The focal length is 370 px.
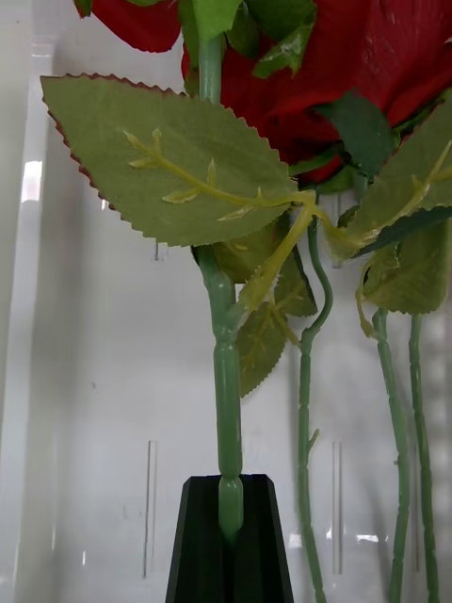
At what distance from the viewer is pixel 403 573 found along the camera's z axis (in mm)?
206

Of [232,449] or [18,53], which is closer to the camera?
[232,449]

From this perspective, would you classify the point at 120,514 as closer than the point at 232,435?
No

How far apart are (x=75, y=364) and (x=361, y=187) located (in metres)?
0.200

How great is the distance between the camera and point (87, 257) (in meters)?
0.218

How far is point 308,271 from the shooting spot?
0.226 meters

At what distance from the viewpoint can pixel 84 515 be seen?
203 mm

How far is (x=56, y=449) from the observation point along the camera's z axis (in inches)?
7.98

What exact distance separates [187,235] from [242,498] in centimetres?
6.2

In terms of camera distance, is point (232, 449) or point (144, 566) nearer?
point (232, 449)

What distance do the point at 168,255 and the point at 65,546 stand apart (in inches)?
6.71

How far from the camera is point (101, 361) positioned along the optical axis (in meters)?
0.213

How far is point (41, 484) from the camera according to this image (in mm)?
192

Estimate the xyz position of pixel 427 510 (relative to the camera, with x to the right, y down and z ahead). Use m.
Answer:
(0.119, 0.120, 0.212)

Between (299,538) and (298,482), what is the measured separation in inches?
1.19

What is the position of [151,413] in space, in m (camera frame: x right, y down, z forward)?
(-0.040, 0.063, 0.211)

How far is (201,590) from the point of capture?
70 mm

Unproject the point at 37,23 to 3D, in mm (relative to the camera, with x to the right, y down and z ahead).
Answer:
(-118, -179, 235)

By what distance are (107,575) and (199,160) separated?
0.223 m

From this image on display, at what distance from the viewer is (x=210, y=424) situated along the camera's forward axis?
0.695 feet

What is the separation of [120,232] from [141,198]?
0.486ft
